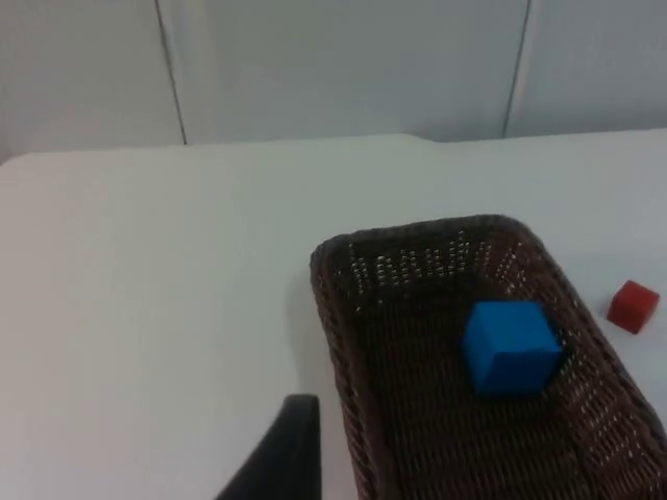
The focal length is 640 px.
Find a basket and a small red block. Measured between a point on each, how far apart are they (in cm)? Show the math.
Basket: pixel (397, 289), depth ≈ 56.0 cm
Small red block: pixel (633, 302), depth ≈ 53.6 cm
Gap across the image ≈ 19.3 cm
Depth gap = 56.0 - 53.6 = 2.4 cm
Distance = √(gap across the image² + depth gap²) = √(19.3² + 2.4²) = 19.4 cm
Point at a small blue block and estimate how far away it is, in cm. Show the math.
Position in the image: (513, 351)
Edges: (464, 349), (560, 346)
Size in the image = √((560 - 464)² + (349 - 346)²) = 96 px
True size ≈ 7.4 cm
Distance from the camera = focal length · true size / size in the image = 640 · 7.4 / 96 = 49.3 cm
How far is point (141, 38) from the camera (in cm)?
67.9
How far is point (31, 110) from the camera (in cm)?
72.4
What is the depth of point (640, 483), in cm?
39.9
